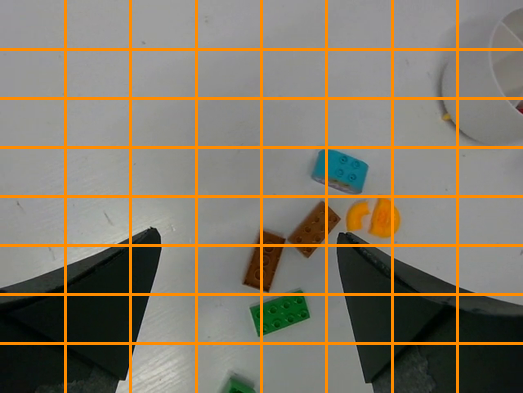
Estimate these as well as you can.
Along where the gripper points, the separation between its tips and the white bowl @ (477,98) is 25.5 cm.
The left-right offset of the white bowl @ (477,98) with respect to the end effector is 26.2 cm right.
